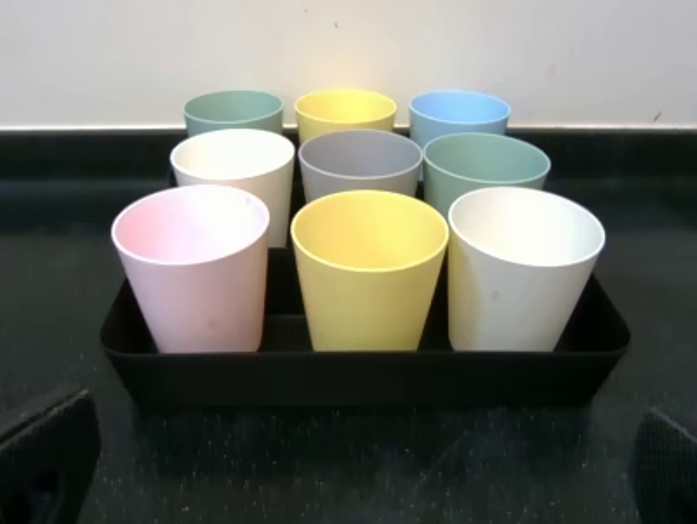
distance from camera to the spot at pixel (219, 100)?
~44.5 centimetres.
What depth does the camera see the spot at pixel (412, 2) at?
~43.8 centimetres.
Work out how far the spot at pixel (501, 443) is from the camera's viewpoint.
~27.5 centimetres.
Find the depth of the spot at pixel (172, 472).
~25.7 centimetres.
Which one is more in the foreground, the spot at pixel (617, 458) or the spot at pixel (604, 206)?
The spot at pixel (617, 458).
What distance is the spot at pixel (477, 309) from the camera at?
~27.3 centimetres.
